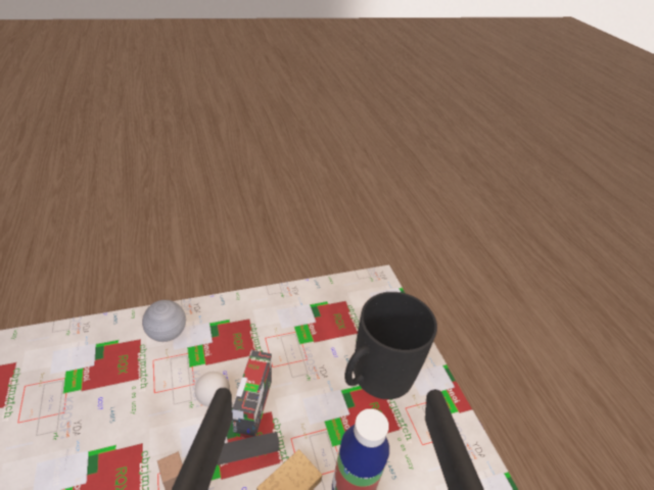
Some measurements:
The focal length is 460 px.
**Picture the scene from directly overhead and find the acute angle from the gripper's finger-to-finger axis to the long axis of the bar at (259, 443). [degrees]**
16

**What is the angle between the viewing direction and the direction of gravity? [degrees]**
48

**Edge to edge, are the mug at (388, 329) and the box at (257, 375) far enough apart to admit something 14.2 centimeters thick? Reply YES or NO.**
NO

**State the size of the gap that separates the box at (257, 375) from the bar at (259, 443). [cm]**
0.6

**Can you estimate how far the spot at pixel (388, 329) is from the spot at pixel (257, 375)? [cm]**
19.9

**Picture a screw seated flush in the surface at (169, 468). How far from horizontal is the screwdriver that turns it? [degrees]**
90

